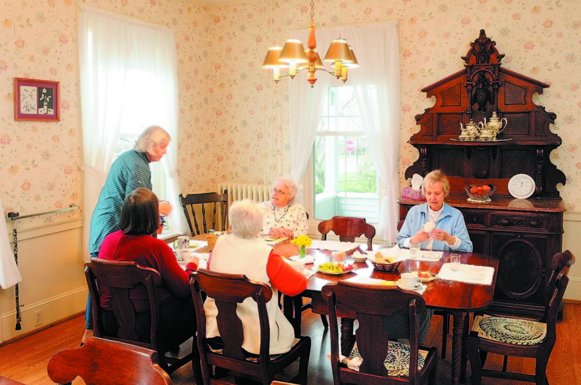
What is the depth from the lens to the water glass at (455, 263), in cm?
288.3
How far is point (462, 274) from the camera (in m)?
2.818
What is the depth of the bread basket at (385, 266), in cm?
290.0
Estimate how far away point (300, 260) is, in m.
3.158
